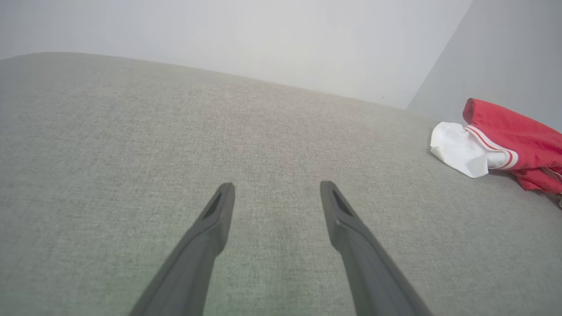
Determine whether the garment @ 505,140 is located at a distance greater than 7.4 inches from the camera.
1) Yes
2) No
1) Yes
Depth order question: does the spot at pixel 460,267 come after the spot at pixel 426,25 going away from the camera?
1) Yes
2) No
2) No
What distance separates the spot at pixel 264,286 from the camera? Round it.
5 inches.
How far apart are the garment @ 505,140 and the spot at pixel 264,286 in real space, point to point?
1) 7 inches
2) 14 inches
2) 14 inches
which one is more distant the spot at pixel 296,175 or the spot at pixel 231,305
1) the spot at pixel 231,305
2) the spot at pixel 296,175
2) the spot at pixel 296,175
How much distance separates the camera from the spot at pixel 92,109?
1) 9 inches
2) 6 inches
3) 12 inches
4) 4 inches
1) 9 inches
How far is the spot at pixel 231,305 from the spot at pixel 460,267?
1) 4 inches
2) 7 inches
2) 7 inches
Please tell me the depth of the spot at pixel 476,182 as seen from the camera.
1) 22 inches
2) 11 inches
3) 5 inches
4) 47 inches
2) 11 inches
